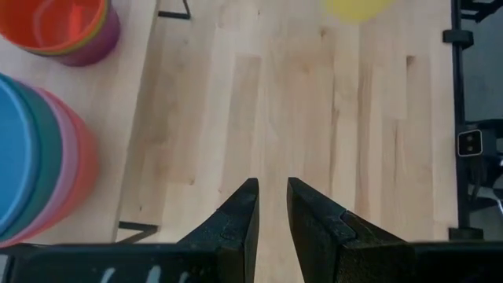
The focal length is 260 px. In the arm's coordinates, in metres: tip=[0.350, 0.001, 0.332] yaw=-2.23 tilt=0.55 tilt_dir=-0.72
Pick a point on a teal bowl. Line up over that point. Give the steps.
Teal bowl: at (44, 118)
Where the gripper would land: (253, 194)
Error right in the picture: about -0.173 m
Error up in the picture: about 0.057 m
Picture right, in the arm's axes = (cos(yaw), sin(yaw)) = (cos(-2.23), sin(-2.23)) = (-0.612, -0.790)
Picture up, in the arm's axes = (-sin(yaw), cos(yaw)) = (0.790, -0.612)
Move = error right * picture right + error up * picture up = -0.173 * (-0.612, -0.790) + 0.057 * (0.790, -0.612) = (0.151, 0.102) m
New position = tip + move = (0.350, 0.001) + (0.151, 0.102) = (0.501, 0.103) m
Distance to move = sqrt(0.151^2 + 0.102^2) = 0.182 m
Lined up before the move (within 0.02 m)? 0.182 >= 0.02, so no
